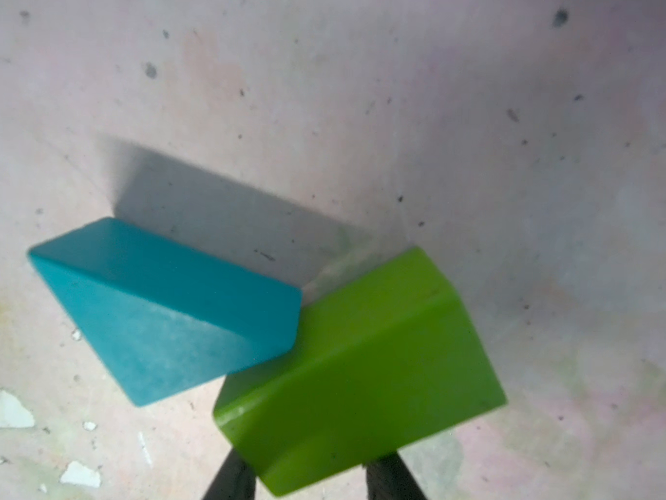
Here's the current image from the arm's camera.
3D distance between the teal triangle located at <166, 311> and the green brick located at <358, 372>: 4.2 cm
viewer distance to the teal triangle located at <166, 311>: 6.5 cm
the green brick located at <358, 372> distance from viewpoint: 7.0 cm
